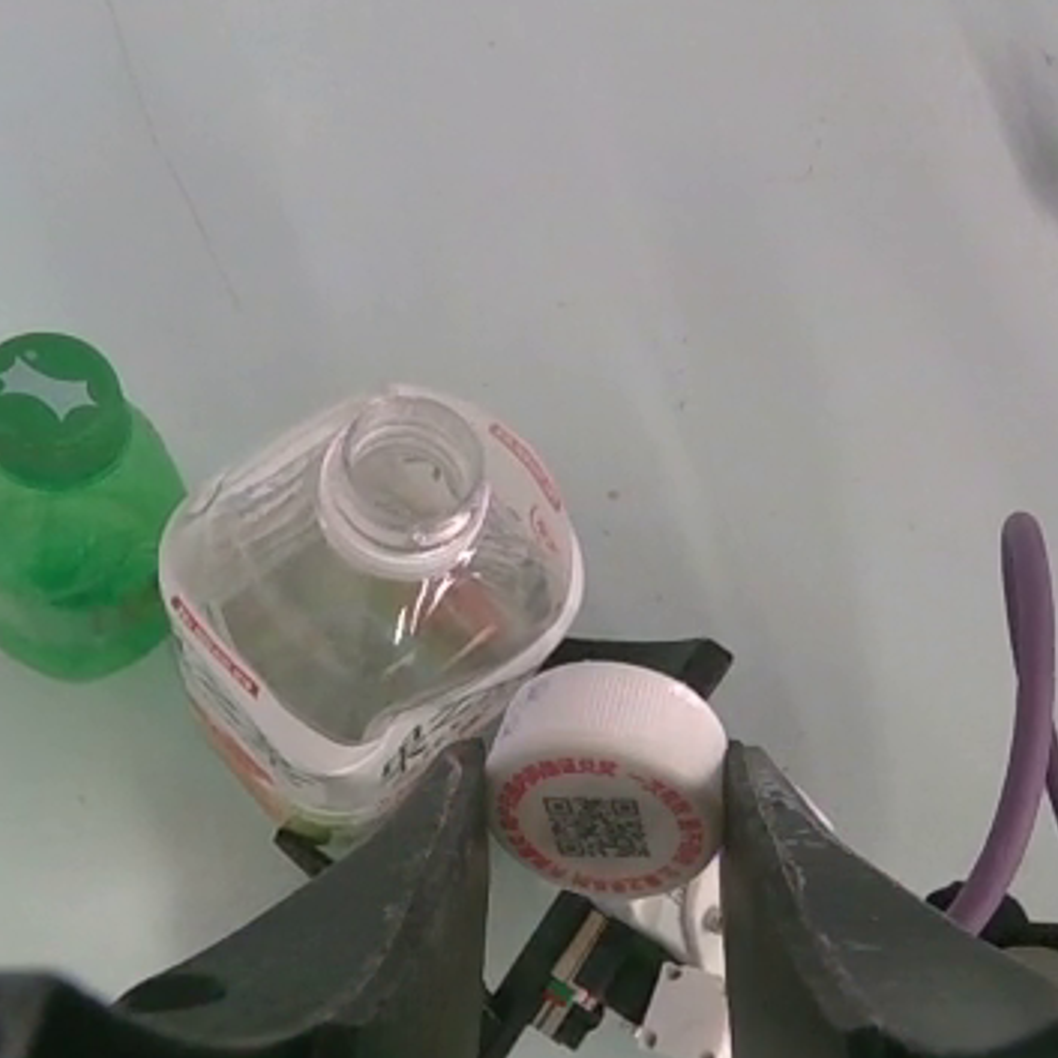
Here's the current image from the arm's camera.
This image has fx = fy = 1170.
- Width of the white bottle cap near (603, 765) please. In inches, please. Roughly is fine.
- 1 in or so.
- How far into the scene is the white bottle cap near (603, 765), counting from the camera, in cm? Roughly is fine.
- 13 cm.
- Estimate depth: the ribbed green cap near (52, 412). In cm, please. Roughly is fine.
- About 25 cm.
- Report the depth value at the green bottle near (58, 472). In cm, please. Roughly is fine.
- Roughly 26 cm.
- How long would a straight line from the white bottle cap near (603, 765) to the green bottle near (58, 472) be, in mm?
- Roughly 185 mm.
